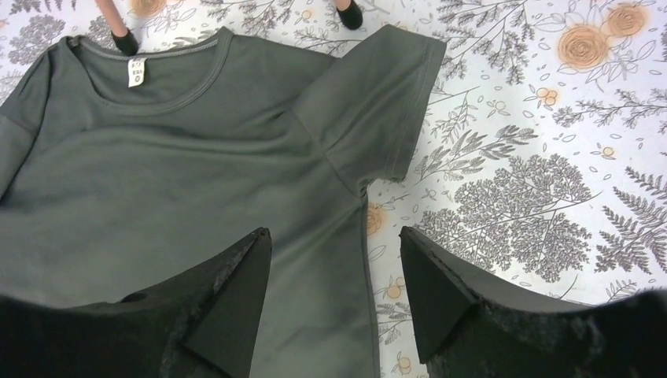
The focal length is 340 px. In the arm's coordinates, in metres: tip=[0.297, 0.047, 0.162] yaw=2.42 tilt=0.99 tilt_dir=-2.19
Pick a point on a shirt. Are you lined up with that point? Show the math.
Shirt: pixel (258, 129)
Where the gripper would land if it went straight down: (364, 232)
Offset right in the image ~ -0.101 m
Offset up in the image ~ 0.098 m
Image right, in the arm's axes = (cos(yaw), sin(yaw)) = (cos(2.42), sin(2.42)) = (-0.751, 0.661)
Image up, in the arm's axes = (-sin(yaw), cos(yaw)) = (-0.661, -0.751)
Move = offset right * image right + offset up * image up = -0.101 * (-0.751, 0.661) + 0.098 * (-0.661, -0.751) = (0.011, -0.140) m
New position = tip + move = (0.297, 0.047) + (0.011, -0.140) = (0.308, -0.093) m
Length of the move = sqrt(0.011**2 + (-0.140)**2) = 0.140 m
Lined up (within 0.02 m)? 0.140 >= 0.02, so no
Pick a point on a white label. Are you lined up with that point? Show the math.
White label: pixel (135, 64)
Where the gripper would land if it went straight down: (364, 232)
Offset right in the image ~ -0.233 m
Offset up in the image ~ 0.172 m
Image right, in the arm's axes = (cos(yaw), sin(yaw)) = (cos(2.42), sin(2.42)) = (-0.751, 0.661)
Image up, in the arm's axes = (-sin(yaw), cos(yaw)) = (-0.661, -0.751)
Move = offset right * image right + offset up * image up = -0.233 * (-0.751, 0.661) + 0.172 * (-0.661, -0.751) = (0.061, -0.283) m
New position = tip + move = (0.297, 0.047) + (0.061, -0.283) = (0.358, -0.236) m
Length of the move = sqrt(0.061**2 + (-0.283)**2) = 0.289 m
Lined up (within 0.02 m)? 0.289 >= 0.02, so no
